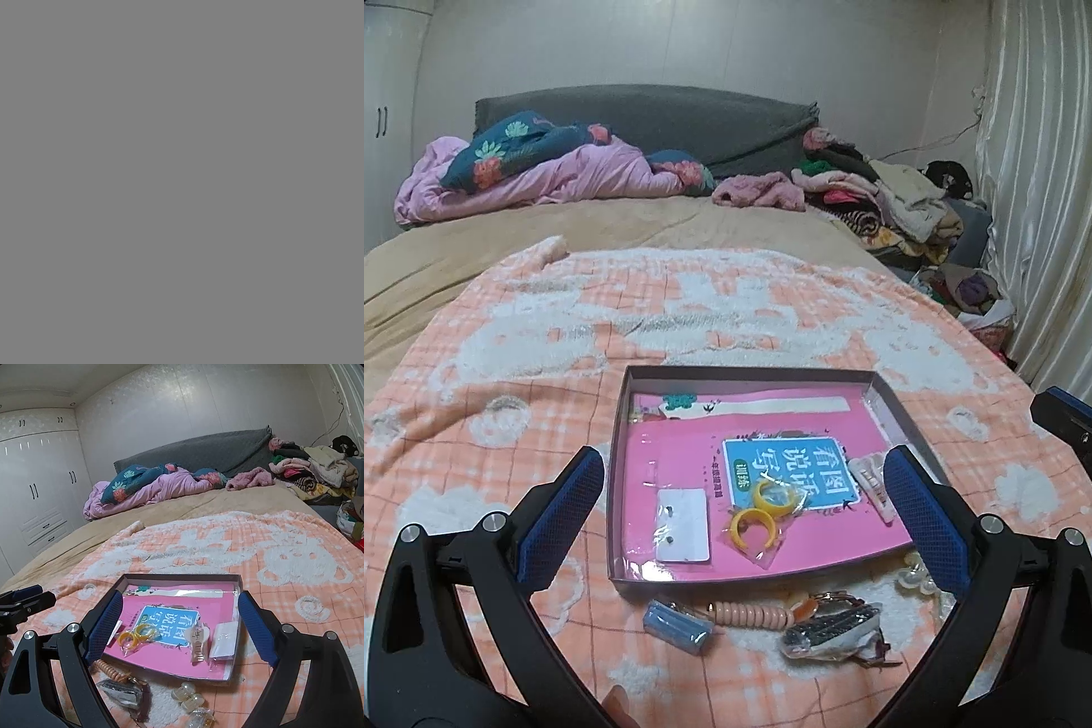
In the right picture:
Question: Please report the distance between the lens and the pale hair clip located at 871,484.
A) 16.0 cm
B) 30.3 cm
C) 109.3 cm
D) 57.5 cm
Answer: B

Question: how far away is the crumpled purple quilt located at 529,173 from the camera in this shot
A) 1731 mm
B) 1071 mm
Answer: B

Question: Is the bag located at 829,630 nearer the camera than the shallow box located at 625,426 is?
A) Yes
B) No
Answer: A

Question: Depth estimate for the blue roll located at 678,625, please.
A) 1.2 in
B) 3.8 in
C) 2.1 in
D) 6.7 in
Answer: D

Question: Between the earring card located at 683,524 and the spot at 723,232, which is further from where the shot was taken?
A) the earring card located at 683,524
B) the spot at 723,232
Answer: B

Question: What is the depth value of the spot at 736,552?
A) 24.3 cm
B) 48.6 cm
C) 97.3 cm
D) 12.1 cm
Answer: A

